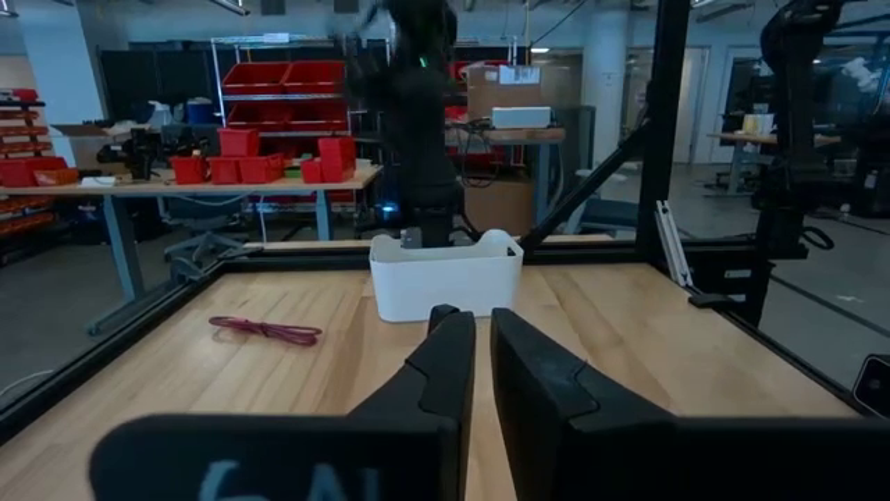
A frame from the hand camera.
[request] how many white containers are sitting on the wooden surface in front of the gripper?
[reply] just one
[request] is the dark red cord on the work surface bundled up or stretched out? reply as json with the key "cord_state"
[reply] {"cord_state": "bundled up"}
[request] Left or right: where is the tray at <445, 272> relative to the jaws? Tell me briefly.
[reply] Left, I think.
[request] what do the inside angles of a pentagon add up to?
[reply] the inside angles of a pentagon add up to 540 degrees.
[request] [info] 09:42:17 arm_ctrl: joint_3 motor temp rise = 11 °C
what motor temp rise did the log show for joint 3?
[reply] the log showed a temp rise of 11 °c for joint 3.
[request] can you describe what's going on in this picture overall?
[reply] it's a view from a robot gripper looking over a light wooden work surface with a dark frame around it, in what looks like a workshop or lab. there's a bundled reddish cord and a white container on the surface. behind it are dark robot arms, desks and shelves with lots of red bins.
